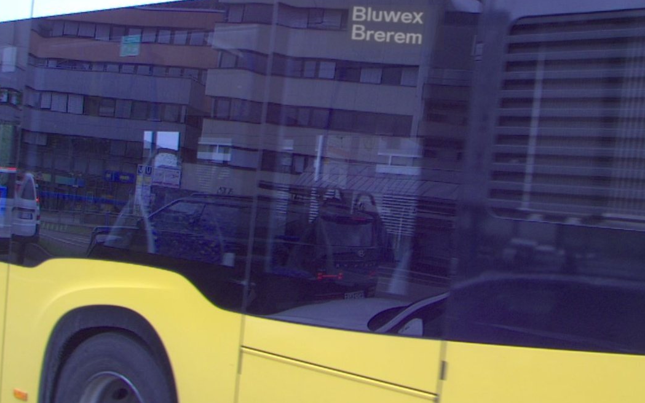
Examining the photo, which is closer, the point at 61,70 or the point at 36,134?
the point at 36,134

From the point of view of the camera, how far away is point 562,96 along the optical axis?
6.48 feet

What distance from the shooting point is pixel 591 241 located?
5.62 ft

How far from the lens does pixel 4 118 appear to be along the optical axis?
25.1ft

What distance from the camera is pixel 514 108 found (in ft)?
6.59

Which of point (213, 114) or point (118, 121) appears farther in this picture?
point (118, 121)

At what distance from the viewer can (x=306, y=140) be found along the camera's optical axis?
5.44 m

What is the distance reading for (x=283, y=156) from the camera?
8.30ft

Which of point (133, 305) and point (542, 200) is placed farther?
point (133, 305)

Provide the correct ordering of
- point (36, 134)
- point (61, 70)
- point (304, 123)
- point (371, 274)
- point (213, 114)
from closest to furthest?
point (36, 134), point (371, 274), point (61, 70), point (304, 123), point (213, 114)

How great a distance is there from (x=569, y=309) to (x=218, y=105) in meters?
4.36

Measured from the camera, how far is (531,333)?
1.75 meters

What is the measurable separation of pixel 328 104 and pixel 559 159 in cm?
312

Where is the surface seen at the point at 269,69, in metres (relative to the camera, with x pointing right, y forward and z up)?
(-0.19, 2.41, 0.48)

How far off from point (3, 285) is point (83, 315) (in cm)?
70

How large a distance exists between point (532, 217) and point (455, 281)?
1.09 feet

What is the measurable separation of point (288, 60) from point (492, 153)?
97 cm

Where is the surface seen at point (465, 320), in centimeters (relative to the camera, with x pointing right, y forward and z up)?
(47, 193, -38)

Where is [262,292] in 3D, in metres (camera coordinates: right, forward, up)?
(-0.23, 2.37, -0.34)

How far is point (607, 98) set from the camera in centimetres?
188

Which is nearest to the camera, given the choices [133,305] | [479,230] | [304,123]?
[479,230]

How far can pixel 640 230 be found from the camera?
1.72 meters

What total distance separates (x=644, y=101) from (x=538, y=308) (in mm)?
682
